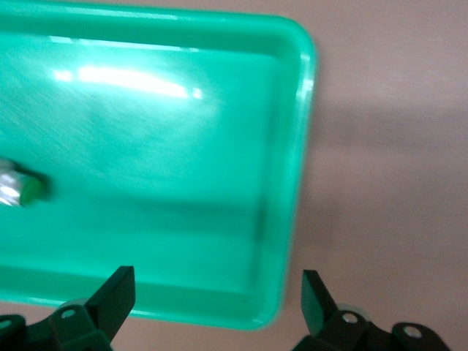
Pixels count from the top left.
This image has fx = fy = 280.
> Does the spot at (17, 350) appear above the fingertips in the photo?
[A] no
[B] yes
A
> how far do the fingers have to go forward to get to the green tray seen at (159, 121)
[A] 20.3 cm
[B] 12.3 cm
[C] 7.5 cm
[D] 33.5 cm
C
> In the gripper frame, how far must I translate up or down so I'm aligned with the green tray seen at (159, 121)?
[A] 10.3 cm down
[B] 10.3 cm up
B
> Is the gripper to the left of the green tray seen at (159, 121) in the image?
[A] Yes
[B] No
B
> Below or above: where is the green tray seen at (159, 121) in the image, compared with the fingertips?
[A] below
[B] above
B
